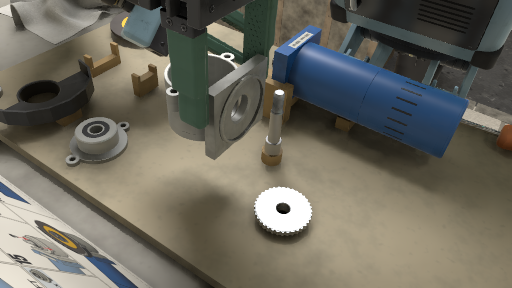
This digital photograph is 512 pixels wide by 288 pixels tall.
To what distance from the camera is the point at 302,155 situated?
1.423ft

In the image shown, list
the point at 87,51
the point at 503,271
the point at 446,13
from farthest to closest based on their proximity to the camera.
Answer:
the point at 446,13, the point at 87,51, the point at 503,271

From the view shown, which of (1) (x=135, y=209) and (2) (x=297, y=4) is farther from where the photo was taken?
(2) (x=297, y=4)

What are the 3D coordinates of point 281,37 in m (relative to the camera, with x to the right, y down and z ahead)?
(0.135, -0.563, 2.211)

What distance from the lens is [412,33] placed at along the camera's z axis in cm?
82.2

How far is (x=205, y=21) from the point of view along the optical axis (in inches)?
8.80

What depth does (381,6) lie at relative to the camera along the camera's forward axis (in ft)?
2.612

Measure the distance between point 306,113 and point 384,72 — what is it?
0.104 metres

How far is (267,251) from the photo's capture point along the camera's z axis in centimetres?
34.6

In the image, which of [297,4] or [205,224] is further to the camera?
[297,4]

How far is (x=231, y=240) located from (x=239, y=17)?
0.241 meters

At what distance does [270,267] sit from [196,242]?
65 mm

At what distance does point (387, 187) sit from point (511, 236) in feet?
0.371

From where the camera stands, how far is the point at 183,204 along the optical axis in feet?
1.234

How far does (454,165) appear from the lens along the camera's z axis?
0.438m

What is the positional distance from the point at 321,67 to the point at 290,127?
7.6 cm

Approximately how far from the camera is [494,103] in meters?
2.060

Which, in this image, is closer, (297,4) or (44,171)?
(44,171)

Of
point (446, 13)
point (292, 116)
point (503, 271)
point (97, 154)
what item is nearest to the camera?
point (503, 271)

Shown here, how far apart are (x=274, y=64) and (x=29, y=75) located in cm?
30.1

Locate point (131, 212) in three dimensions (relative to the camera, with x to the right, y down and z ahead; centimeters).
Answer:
(-10.9, 6.0, 36.6)

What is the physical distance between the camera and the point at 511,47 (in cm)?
251.3

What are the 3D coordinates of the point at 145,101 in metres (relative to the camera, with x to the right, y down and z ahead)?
(-0.128, -0.049, 0.484)
